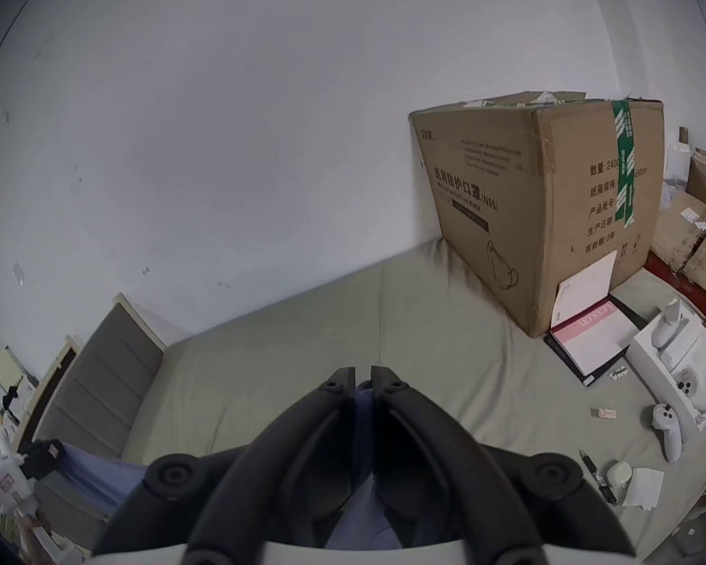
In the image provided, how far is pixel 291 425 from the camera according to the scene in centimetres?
7.0

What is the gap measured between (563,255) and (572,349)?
0.226 metres

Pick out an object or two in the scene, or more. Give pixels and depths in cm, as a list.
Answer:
- cardboard box [539, 208]: 34.5 cm

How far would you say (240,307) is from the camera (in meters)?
1.089

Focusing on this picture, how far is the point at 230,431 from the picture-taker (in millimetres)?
608

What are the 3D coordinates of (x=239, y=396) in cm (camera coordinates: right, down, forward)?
(-35.3, 35.8, 71.2)

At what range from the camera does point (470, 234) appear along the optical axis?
701 millimetres

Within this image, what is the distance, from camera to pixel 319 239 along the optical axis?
3.178 ft

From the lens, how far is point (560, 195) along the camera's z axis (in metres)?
0.316

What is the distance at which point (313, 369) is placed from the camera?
2.317 feet

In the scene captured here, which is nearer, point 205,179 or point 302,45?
point 302,45

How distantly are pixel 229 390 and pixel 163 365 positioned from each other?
23.36 inches

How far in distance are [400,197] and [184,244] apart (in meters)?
0.881

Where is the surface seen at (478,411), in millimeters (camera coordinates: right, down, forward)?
(250, 265, 443)

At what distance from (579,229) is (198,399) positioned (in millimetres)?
1167

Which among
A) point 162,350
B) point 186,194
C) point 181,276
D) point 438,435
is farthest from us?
point 162,350

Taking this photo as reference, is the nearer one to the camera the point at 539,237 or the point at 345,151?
the point at 539,237

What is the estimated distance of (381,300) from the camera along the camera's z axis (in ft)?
2.748
